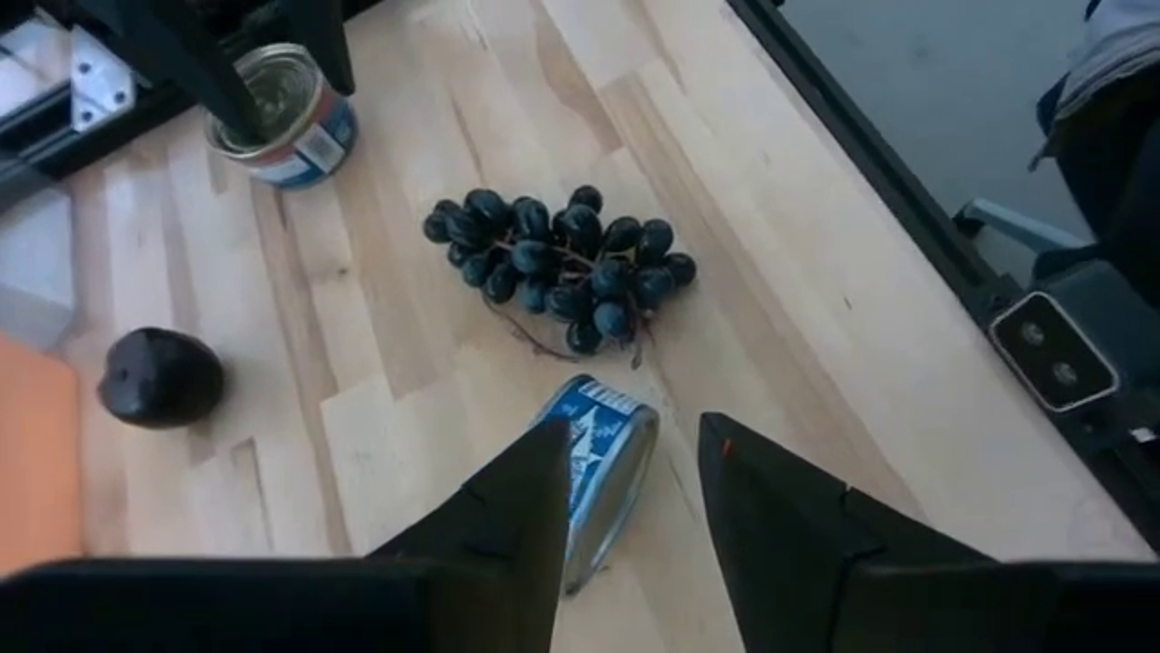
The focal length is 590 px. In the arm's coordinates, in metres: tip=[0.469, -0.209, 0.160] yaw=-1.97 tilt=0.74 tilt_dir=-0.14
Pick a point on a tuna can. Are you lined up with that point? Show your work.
Tuna can: at (609, 418)
Going straight down, the gripper lands at: (695, 506)
Offset right in the image ≈ -0.025 m
Offset up in the image ≈ 0.026 m
Image right, in the arm's axes = (cos(yaw), sin(yaw)) = (cos(-1.97), sin(-1.97)) = (-0.389, -0.921)
Image up, in the arm's axes = (-sin(yaw), cos(yaw)) = (0.921, -0.389)
Move = offset right · image right + offset up · image up = -0.025 · (-0.389, -0.921) + 0.026 · (0.921, -0.389) = (0.034, 0.013) m
Goal = tip + move = (0.469, -0.209) + (0.034, 0.013) = (0.503, -0.196) m
Length of the move = √(0.034² + 0.013²) = 0.036 m
Lined up (within 0.02 m)? 0.036 ≥ 0.02, so no
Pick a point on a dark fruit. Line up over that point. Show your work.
Dark fruit: at (164, 381)
Going straight down, the gripper lands at: (695, 506)
Offset right in the image ≈ -0.275 m
Offset up in the image ≈ 0.065 m
Image right, in the arm's axes = (cos(yaw), sin(yaw)) = (cos(-1.97), sin(-1.97)) = (-0.389, -0.921)
Image up, in the arm's axes = (-sin(yaw), cos(yaw)) = (0.921, -0.389)
Move = offset right · image right + offset up · image up = -0.275 · (-0.389, -0.921) + 0.065 · (0.921, -0.389) = (0.167, 0.228) m
Goal = tip + move = (0.469, -0.209) + (0.167, 0.228) = (0.636, 0.019) m
Length of the move = √(0.167² + 0.228²) = 0.283 m
Lined up to begin with (within 0.02 m)? 0.283 ≥ 0.02, so no
